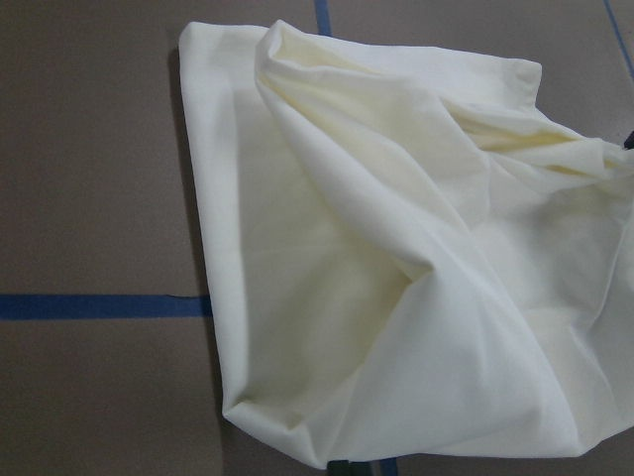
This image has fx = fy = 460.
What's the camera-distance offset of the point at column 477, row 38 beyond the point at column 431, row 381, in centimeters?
22.2 cm
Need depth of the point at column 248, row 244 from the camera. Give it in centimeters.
22.2 cm
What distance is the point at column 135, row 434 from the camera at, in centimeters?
17.9 cm
